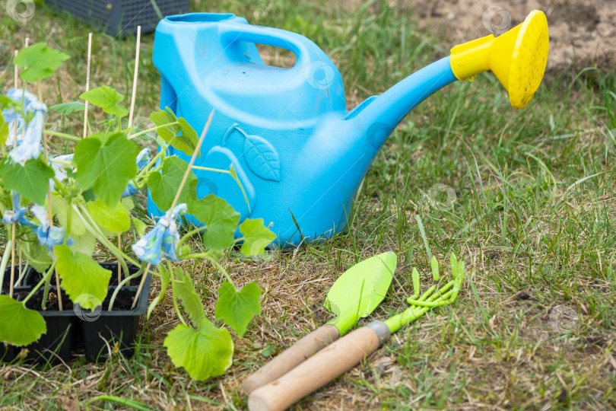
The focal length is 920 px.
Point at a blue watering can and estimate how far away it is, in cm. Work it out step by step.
Position in the image: (306, 114)
Endpoints: (172, 151), (540, 81)
Span in pixels = √((540 − 172)² + (151 − 81)²) = 375 px
True span ≈ 48.7 cm
Depth = focal length × true span / span in pixels = 920 × 48.7 / 375 = 119.5 cm
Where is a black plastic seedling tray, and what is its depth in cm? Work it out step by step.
Position in the image: (115, 326)
Endpoints: (87, 359), (151, 275)
Span in pixels = √((151 − 87)² + (359 − 275)²) = 106 px
True span ≈ 11.8 cm
Depth = focal length × true span / span in pixels = 920 × 11.8 / 106 = 102.4 cm
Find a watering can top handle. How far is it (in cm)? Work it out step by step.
Position in the image: (274, 40)
Endpoints: (220, 26), (328, 58)
Span in pixels = √((328 − 220)² + (58 − 26)²) = 113 px
True span ≈ 15.1 cm
Depth = focal length × true span / span in pixels = 920 × 15.1 / 113 = 122.9 cm
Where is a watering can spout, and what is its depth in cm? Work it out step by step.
Position in the image: (463, 65)
Endpoints: (346, 119), (547, 40)
Span in pixels = √((547 − 346)² + (119 − 40)²) = 216 px
True span ≈ 25.7 cm
Depth = focal length × true span / span in pixels = 920 × 25.7 / 216 = 109.5 cm
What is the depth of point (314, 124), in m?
1.187
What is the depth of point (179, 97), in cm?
122.4
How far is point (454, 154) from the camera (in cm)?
152.8
